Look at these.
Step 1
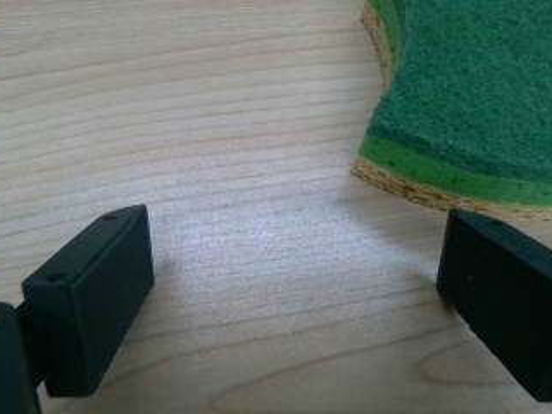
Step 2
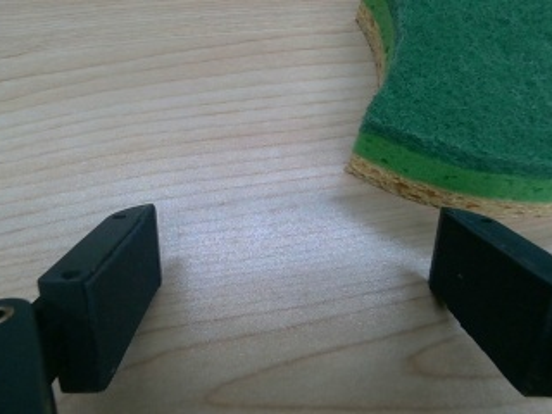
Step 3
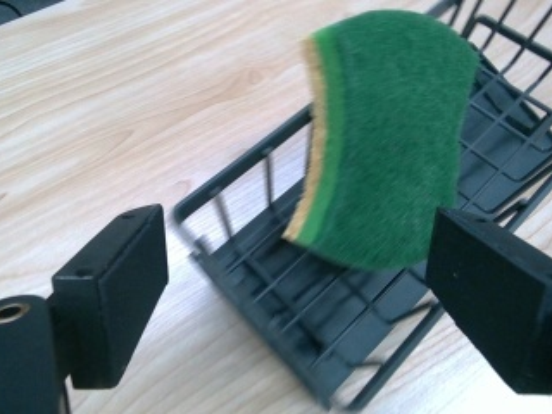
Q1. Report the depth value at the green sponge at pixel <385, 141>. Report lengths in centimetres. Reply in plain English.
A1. Measured from the camera, the green sponge at pixel <385, 141> is 14.4cm away.

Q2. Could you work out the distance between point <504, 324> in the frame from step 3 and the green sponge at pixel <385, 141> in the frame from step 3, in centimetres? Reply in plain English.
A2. The distance from point <504, 324> in the frame from step 3 to the green sponge at pixel <385, 141> in the frame from step 3 is 8.6cm.

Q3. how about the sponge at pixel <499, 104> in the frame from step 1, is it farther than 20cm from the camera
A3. No.

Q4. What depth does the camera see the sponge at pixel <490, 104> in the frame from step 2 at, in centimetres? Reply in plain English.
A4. The camera sees the sponge at pixel <490, 104> in the frame from step 2 at a depth of 10.1cm.

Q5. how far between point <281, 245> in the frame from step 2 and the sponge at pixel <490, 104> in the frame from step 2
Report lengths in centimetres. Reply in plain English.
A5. Point <281, 245> in the frame from step 2 and the sponge at pixel <490, 104> in the frame from step 2 sit about 6.8cm from each other.

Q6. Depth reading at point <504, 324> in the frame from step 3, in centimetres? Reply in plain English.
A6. Point <504, 324> in the frame from step 3 appears at a camera distance of 7.3cm.

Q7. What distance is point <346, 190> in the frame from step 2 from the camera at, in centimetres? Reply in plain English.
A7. The photo places point <346, 190> in the frame from step 2 at a depth of 12.0cm.

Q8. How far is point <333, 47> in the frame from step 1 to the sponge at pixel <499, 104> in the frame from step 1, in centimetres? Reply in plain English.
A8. The vector from point <333, 47> in the frame from step 1 to the sponge at pixel <499, 104> in the frame from step 1 has a length of 7.1cm.

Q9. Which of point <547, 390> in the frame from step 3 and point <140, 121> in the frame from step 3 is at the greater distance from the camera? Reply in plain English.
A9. Of point <547, 390> in the frame from step 3 and point <140, 121> in the frame from step 3, the camera is farther from point <140, 121> in the frame from step 3.

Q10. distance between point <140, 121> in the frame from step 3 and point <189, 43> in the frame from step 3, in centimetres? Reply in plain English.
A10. The distance of point <140, 121> in the frame from step 3 from point <189, 43> in the frame from step 3 is about 8.6cm.

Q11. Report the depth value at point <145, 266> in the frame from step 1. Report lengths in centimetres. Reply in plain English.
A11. The distance between the camera and point <145, 266> in the frame from step 1 comes out to 8.5cm.

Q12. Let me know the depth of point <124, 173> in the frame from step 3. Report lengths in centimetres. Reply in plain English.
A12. The camera is separated from point <124, 173> in the frame from step 3 by 26.2cm.

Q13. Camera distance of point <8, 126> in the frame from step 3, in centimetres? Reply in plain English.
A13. From the lens, point <8, 126> in the frame from step 3 is about 27.8cm away.

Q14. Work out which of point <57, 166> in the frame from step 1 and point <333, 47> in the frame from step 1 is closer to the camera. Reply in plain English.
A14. Weighing point <57, 166> in the frame from step 1 against point <333, 47> in the frame from step 1 for camera distance, the nearer is point <57, 166> in the frame from step 1.

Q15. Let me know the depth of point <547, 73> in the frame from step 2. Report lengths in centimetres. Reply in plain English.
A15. The distance between the lens and point <547, 73> in the frame from step 2 is 10.7cm.

